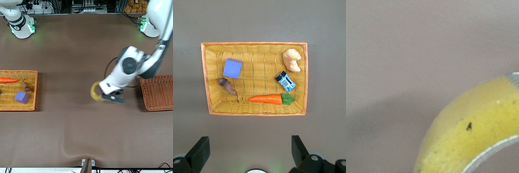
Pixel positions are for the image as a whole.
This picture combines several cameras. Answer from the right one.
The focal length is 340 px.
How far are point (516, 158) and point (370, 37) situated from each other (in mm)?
180

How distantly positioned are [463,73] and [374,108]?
88 millimetres

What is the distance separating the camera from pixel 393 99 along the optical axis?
31.2cm

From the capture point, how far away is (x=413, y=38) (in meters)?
0.307

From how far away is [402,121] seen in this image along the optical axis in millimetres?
315

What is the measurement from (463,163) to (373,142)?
20.5 centimetres

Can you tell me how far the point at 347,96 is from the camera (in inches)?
12.17

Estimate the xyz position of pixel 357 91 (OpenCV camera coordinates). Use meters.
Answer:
(-0.067, 0.005, 0.309)

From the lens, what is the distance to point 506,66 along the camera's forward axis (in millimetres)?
315

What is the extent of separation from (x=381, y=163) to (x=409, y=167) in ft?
0.086

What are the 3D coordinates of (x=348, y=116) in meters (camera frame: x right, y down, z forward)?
(-0.075, 0.027, 0.311)

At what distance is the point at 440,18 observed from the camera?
0.306m

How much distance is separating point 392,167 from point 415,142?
0.106 feet

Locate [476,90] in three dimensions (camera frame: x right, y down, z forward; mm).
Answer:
(20, 2, 157)

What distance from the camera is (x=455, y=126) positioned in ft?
0.396

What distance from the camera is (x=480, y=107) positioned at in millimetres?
121

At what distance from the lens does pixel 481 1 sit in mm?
306
